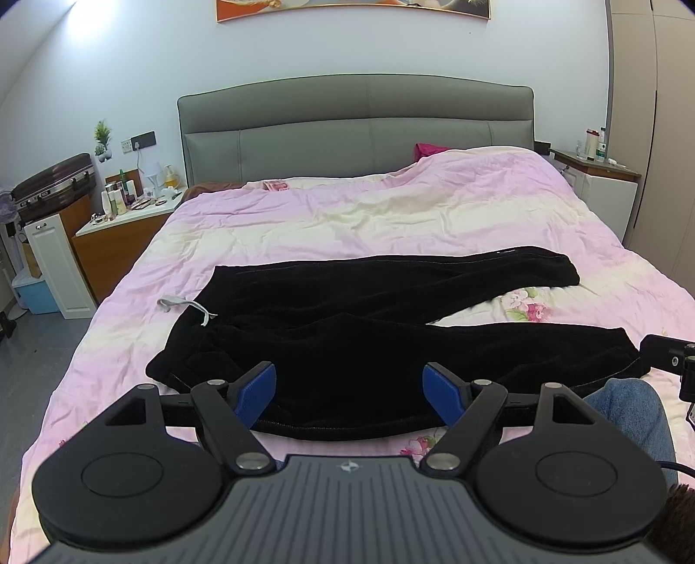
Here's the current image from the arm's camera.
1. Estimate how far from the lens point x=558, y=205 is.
38.0 inches
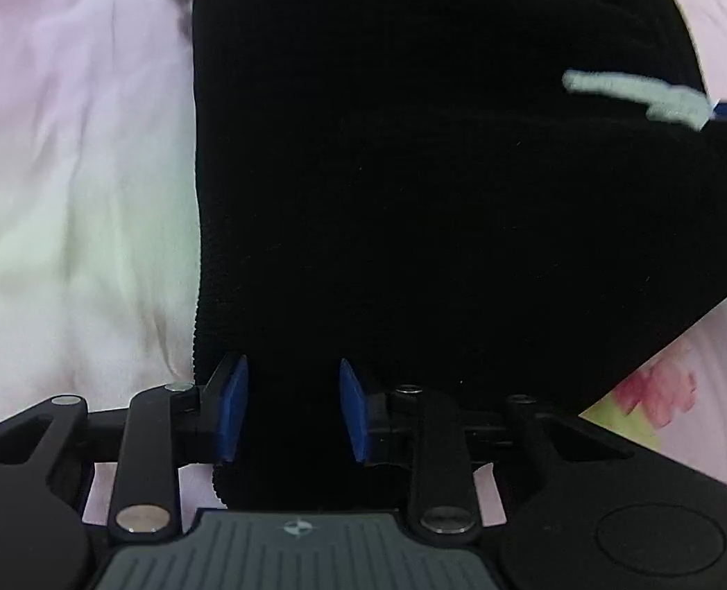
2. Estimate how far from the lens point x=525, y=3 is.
8.7 inches
